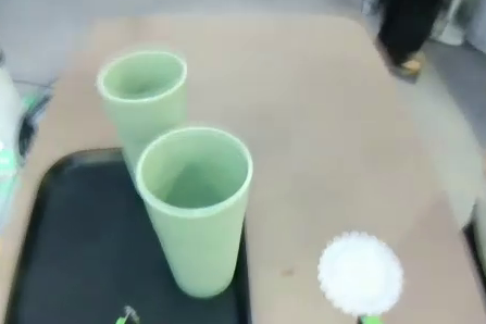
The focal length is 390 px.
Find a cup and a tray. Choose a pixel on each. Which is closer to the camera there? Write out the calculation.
Cup: at (194, 172), depth ≈ 34.6 cm
Tray: at (92, 261), depth ≈ 41.7 cm
Depths: 34.6 < 41.7
Closer: cup
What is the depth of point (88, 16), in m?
2.43
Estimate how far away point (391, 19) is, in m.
1.95
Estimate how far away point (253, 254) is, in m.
0.43
